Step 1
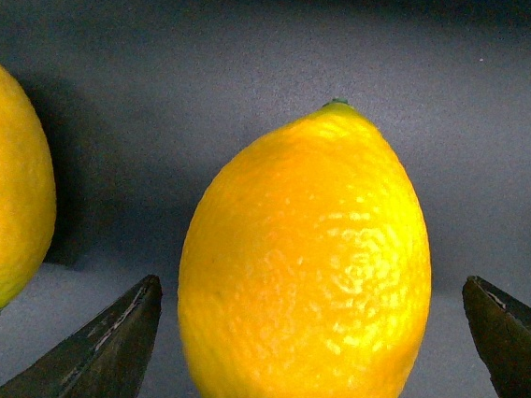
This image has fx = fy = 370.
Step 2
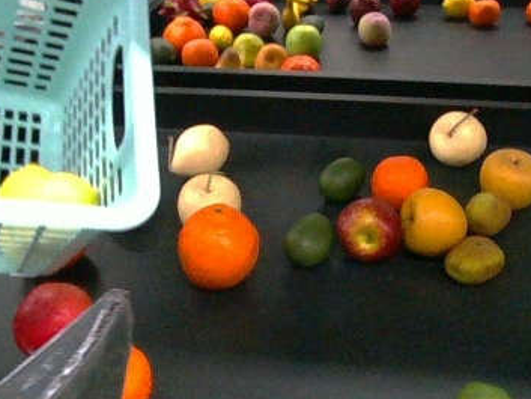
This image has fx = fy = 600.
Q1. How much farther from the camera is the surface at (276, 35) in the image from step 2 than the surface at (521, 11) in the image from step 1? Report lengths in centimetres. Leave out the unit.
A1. 143.7

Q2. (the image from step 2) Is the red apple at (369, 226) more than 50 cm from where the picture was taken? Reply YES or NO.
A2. YES.

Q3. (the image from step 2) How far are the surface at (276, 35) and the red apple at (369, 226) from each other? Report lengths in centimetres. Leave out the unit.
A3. 96.1

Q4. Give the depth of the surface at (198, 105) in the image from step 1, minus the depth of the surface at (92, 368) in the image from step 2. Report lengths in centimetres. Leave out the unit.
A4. 4.2

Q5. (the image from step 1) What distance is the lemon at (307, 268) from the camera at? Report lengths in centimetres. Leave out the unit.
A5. 6.8

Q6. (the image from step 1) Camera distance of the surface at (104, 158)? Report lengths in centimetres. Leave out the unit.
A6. 13.2

